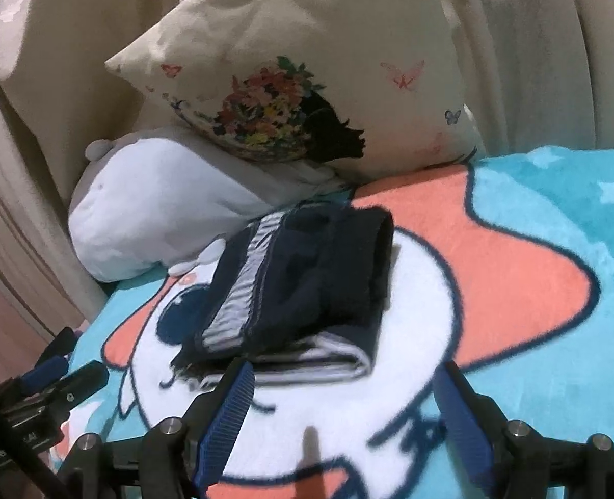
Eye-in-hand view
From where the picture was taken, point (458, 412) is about 0.079 m away.
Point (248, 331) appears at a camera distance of 0.188 m.
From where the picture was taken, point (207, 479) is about 0.063 m away.
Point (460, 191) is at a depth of 0.279 m.
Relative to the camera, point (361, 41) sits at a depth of 0.224 m.
